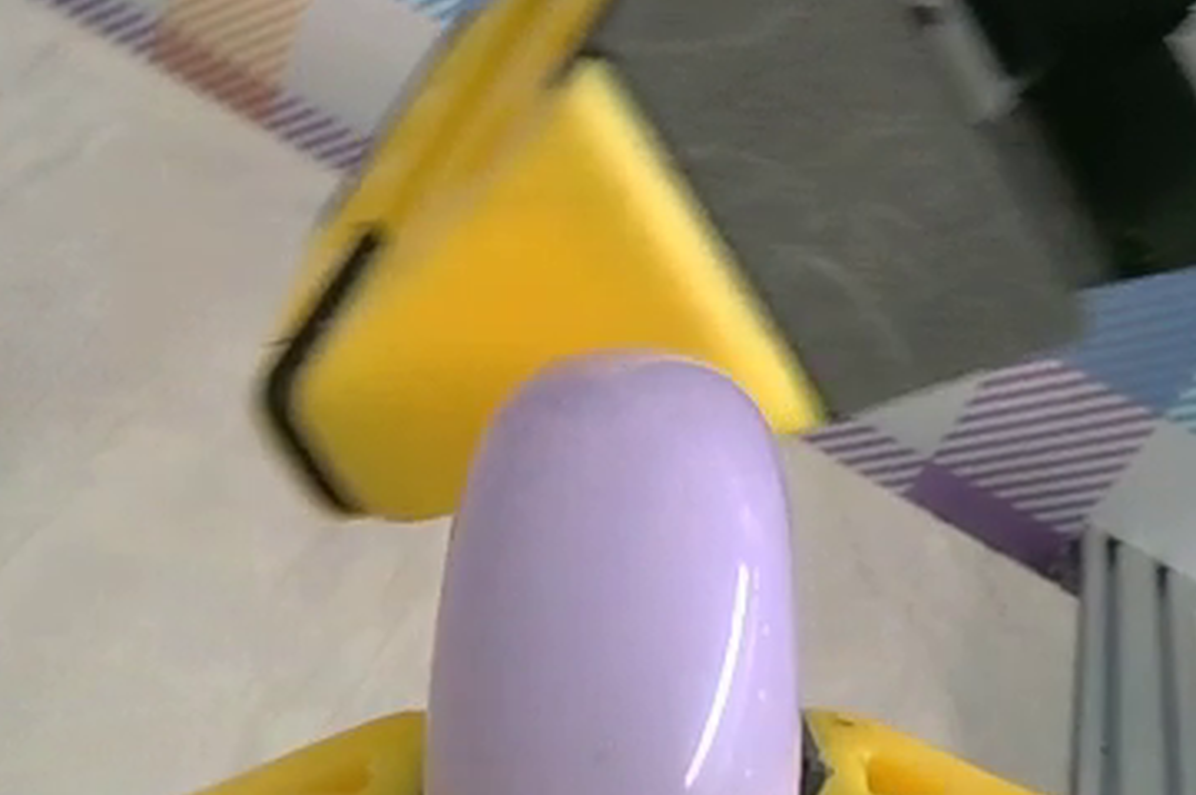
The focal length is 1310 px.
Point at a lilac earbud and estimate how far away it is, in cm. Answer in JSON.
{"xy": [614, 707], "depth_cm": 6.2}
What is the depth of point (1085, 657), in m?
0.61
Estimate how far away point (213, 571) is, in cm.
44.6
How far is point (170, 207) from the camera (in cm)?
61.3
